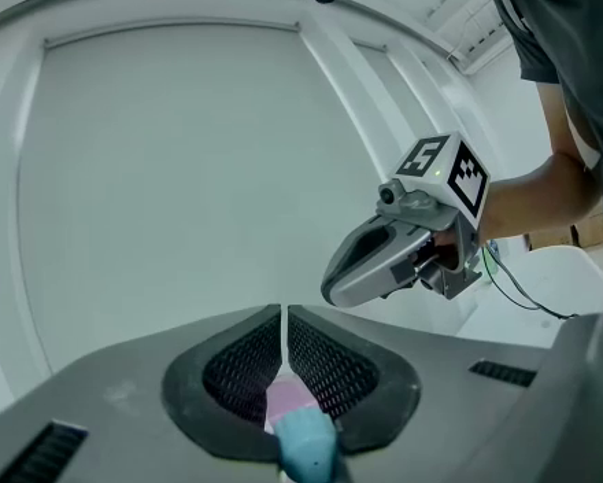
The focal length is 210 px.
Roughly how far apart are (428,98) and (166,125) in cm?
187.5

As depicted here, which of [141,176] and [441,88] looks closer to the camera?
[141,176]

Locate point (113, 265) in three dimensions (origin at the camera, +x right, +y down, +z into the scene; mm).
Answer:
(-547, 94, 474)

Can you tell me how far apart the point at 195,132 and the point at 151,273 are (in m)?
0.504

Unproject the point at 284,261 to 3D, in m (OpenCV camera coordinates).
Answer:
(-0.057, 0.069, 0.709)

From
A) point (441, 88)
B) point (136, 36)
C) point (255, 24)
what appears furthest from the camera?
point (441, 88)

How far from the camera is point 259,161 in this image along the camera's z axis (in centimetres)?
70.8

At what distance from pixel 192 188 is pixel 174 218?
0.375ft

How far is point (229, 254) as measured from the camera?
63.1 centimetres

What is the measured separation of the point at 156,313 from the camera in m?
0.524

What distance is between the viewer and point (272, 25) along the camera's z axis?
0.821 m

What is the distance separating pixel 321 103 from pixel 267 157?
0.465 meters

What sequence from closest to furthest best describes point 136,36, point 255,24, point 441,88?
1. point 136,36
2. point 255,24
3. point 441,88

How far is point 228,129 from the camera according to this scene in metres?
0.667

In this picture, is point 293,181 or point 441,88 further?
point 441,88

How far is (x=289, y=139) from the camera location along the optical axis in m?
0.778

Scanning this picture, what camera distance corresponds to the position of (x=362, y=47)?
120.2cm

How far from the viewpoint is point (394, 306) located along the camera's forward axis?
0.873 m

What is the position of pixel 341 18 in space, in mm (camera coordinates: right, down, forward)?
(338, -1522, 944)

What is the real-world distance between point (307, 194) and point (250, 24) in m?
1.078

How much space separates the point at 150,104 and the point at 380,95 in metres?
1.062

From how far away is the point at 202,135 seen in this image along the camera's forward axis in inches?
24.45

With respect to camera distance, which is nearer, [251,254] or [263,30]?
[251,254]
